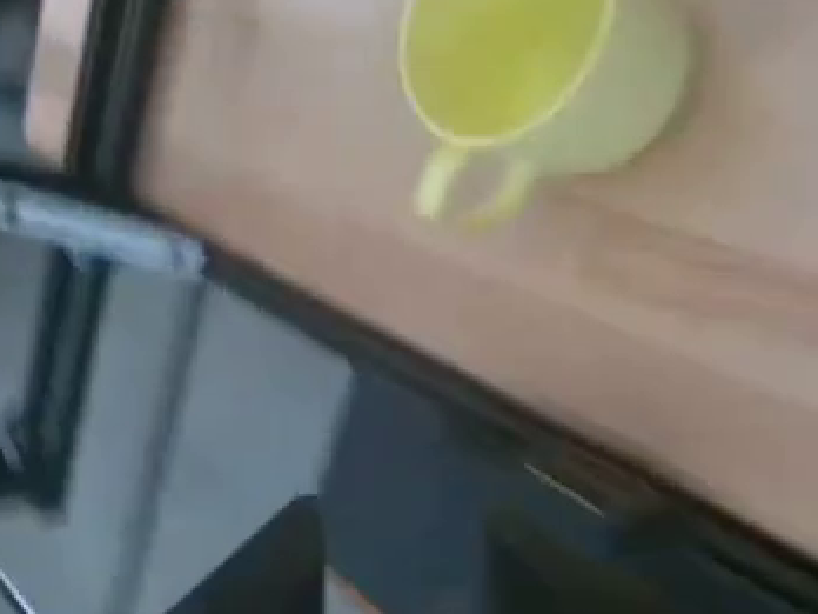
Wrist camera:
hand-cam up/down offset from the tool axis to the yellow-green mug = Up 8.0 cm.
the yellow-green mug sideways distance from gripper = Right 8.0 cm.
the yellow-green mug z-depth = 33.8 cm.
